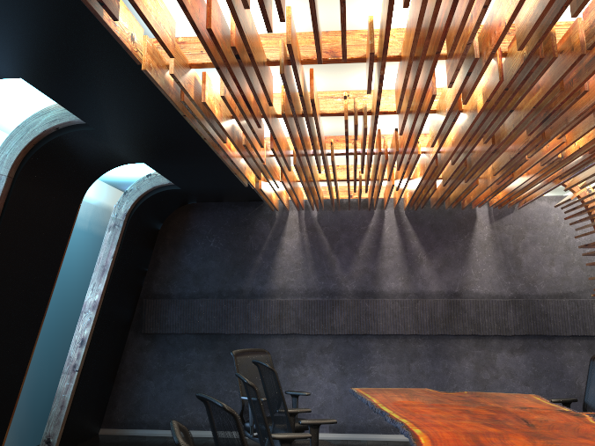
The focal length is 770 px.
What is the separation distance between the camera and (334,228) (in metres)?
10.8

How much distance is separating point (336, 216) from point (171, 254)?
2.37 meters

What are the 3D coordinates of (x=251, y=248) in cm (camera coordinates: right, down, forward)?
(-64, 34, 1087)

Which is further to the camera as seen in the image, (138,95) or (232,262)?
(232,262)

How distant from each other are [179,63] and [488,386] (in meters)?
7.45

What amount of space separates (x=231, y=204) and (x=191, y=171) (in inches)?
110

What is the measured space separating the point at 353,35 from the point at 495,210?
260 inches

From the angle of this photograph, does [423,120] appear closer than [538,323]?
Yes

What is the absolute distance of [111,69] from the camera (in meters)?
4.54

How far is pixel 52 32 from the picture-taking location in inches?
154

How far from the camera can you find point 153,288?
10908 mm

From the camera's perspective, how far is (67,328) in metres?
10.8

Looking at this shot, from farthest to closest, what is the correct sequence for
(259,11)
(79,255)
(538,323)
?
(79,255), (538,323), (259,11)

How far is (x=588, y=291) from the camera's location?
1053cm

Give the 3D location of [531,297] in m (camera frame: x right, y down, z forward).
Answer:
(3.04, 0.94, 10.56)

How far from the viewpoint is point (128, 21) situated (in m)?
3.80

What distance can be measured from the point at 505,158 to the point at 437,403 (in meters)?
2.27

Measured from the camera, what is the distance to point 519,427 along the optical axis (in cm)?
594

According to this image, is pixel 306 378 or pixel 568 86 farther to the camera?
pixel 306 378

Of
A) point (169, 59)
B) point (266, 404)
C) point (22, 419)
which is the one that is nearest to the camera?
point (169, 59)

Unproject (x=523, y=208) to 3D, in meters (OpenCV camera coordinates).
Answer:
(3.03, -0.21, 10.69)

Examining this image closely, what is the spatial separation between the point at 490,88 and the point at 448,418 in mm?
2815

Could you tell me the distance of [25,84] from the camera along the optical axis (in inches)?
262
